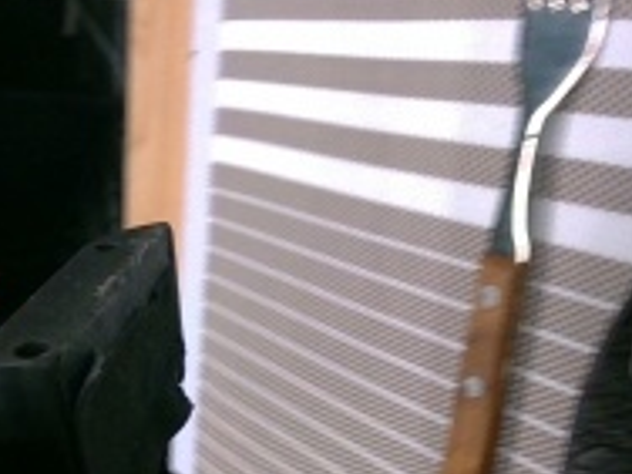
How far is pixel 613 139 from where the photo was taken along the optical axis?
0.18 metres

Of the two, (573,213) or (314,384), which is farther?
(314,384)

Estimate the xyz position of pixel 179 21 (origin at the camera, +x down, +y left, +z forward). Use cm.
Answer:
(-9.7, 6.1, 34.6)

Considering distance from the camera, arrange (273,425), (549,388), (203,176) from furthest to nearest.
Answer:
(203,176) → (273,425) → (549,388)

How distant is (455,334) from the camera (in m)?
0.22

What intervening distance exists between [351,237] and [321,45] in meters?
0.07

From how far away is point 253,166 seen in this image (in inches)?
11.86

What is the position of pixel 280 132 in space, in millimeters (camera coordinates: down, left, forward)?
(-39, 13, 285)

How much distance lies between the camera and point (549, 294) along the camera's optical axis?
0.20 metres

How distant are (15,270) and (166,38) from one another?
1.28m

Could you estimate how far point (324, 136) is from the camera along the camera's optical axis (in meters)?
0.27

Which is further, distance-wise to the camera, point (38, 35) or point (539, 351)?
point (38, 35)

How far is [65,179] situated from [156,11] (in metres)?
1.23

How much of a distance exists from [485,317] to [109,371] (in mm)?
140

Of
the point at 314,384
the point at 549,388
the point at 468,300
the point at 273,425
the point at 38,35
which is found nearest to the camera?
the point at 549,388

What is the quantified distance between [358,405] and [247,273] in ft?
0.26

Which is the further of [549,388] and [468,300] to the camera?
[468,300]

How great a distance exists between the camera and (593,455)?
16.4 cm

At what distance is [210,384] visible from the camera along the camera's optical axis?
0.34m

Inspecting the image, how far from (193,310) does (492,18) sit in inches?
8.02

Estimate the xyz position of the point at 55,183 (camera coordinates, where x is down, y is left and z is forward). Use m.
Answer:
(-0.105, 0.523, 1.517)

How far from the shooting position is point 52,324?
0.263 feet

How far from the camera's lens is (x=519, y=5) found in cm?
19.8
